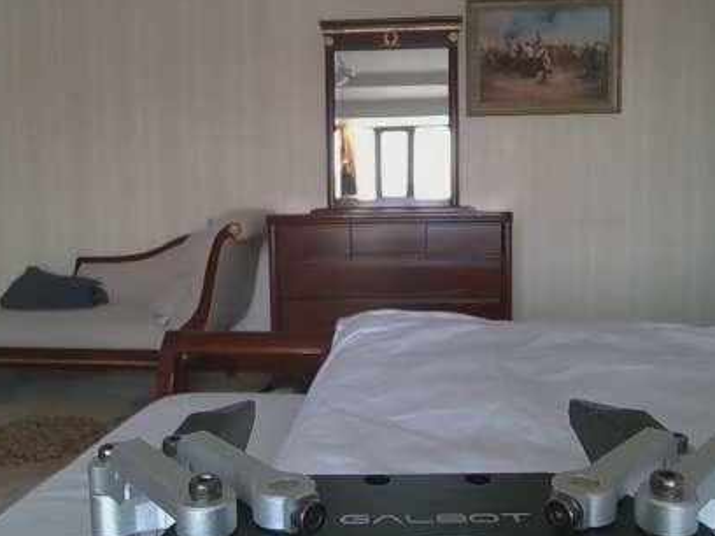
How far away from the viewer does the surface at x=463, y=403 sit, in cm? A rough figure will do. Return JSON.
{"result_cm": 100}
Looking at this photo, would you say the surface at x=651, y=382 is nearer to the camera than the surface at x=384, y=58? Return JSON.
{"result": true}
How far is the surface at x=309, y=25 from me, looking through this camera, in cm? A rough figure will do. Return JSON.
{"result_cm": 360}
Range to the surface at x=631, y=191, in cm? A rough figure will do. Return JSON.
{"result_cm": 351}
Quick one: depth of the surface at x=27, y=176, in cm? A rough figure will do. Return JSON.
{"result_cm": 382}
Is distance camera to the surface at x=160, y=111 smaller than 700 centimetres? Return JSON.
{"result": true}
